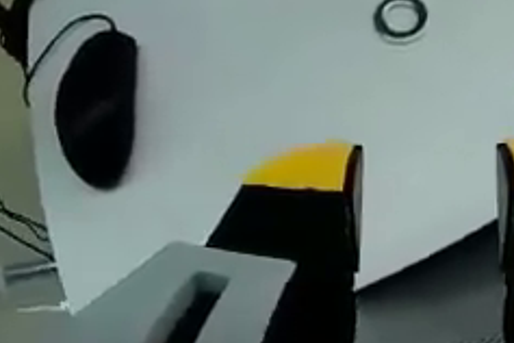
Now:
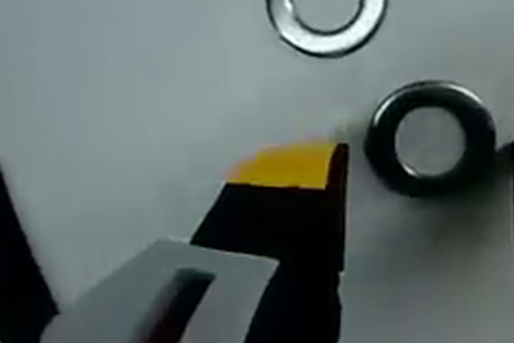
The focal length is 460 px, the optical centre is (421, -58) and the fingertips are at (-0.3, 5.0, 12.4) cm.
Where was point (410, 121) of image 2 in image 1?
[394, 9]
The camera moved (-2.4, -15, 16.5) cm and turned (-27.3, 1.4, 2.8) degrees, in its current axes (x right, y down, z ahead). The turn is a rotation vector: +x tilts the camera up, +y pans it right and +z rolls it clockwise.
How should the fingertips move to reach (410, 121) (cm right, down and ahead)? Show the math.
In image 1: (394, 9)
Lens distortion: small
Without the rotation = (394, 9) rotated by (27.3, -1.4, -2.8) degrees = (379, -215)
Disparity in y = -215 - 121 = -336 px
Pixels from centre = -215 - (-58) = -157 px
Depth = (focal length × move down - pixels from centre × move ahead) / disparity = (460 × (-15) - (-157) × 16.5) / (-336) = (-6900 - (-2590.5)) / (-336) = -4309.5 / (-336) = 12.8 cm
Right of the camera ≈ -0.3 cm
Down from the camera ≈ 5.2 cm
From the fingertips = (right, down, depth) - fingertips = (-0.3, 5.2, 12.8) - (-0.3, 5.0, 12.4) = (0.0, 0.2, 0.4) cm
Between the fingers? yes
